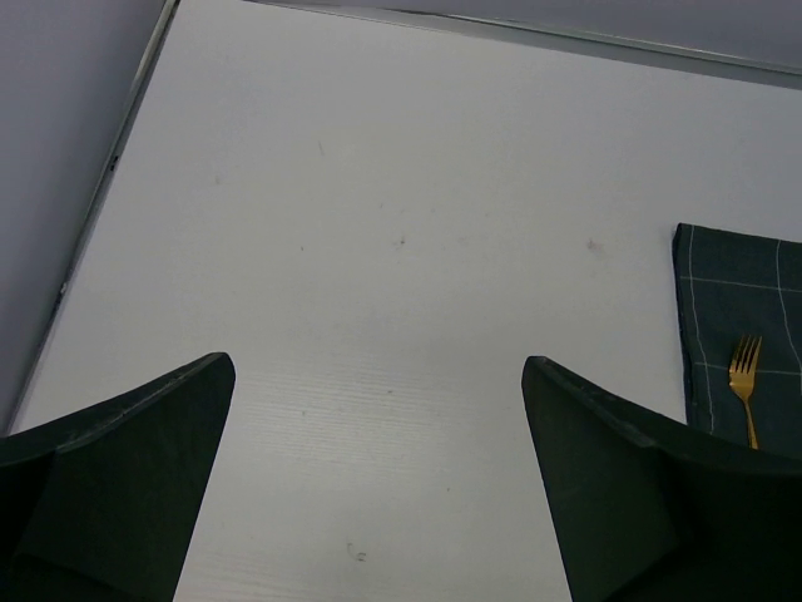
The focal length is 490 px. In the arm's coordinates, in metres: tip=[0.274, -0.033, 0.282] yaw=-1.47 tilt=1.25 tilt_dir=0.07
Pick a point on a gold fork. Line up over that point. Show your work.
Gold fork: pixel (744, 358)
Spot straight below the gripper: (362, 448)
Error right in the image ≈ 0.346 m
Error up in the image ≈ 0.080 m
Image right, in the arm's axes = (cos(yaw), sin(yaw)) = (cos(-1.47), sin(-1.47)) = (0.101, -0.995)
Image up, in the arm's axes = (-sin(yaw), cos(yaw)) = (0.995, 0.101)
Move = error right × image right + error up × image up = 0.346 × (0.101, -0.995) + 0.080 × (0.995, 0.101) = (0.115, -0.336) m
Goal = tip + move = (0.274, -0.033) + (0.115, -0.336) = (0.389, -0.369) m
Length of the move = √(0.115² + (-0.336)²) = 0.355 m
Lined up to begin with (within 0.02 m)? 0.355 ≥ 0.02, so no
